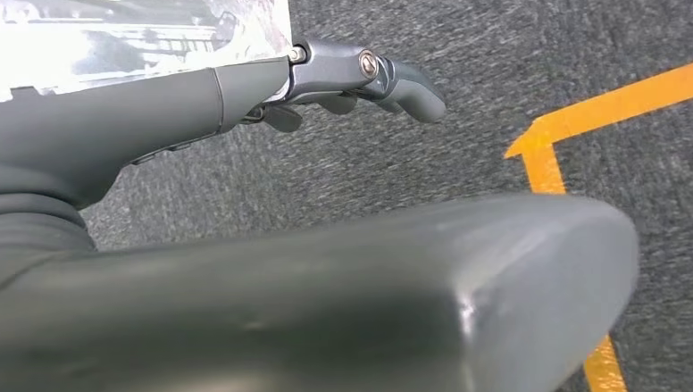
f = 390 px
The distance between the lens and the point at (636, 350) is 43 cm.
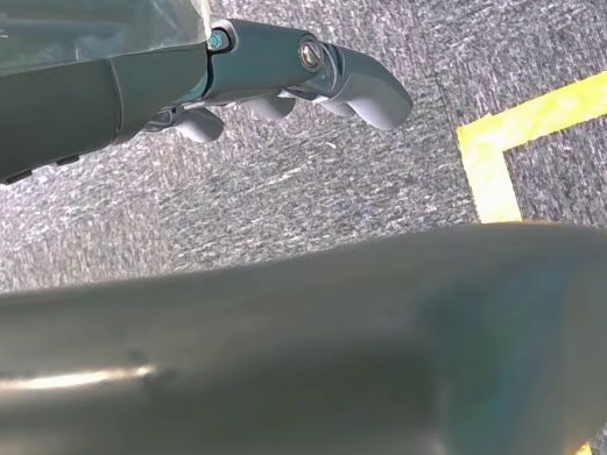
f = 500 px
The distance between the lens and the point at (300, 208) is 56 cm.
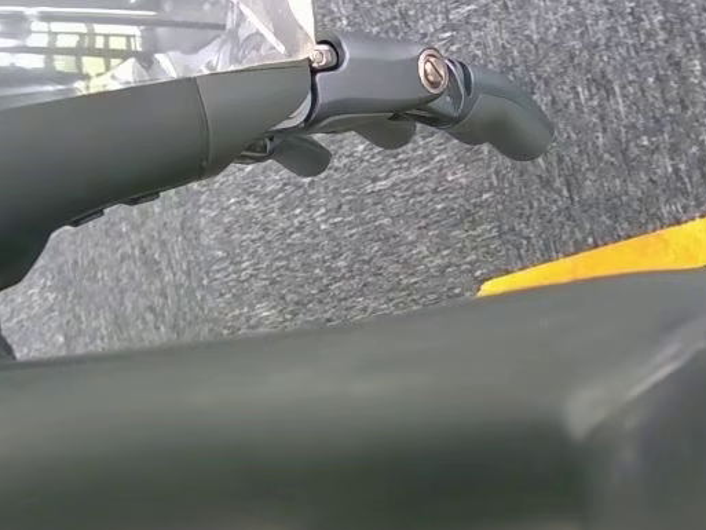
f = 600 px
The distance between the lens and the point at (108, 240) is 84 cm.
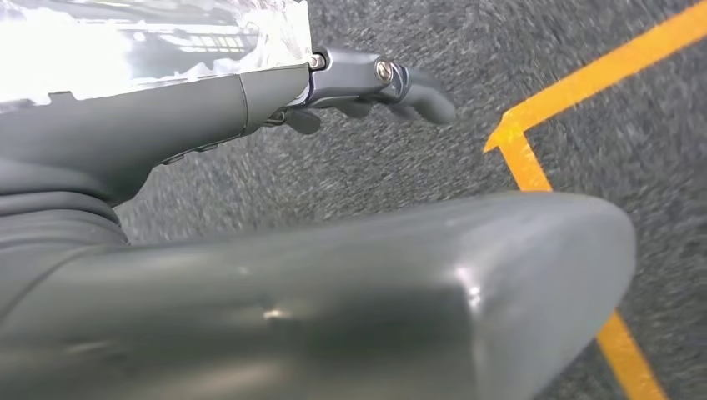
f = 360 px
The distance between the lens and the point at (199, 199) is 70 cm.
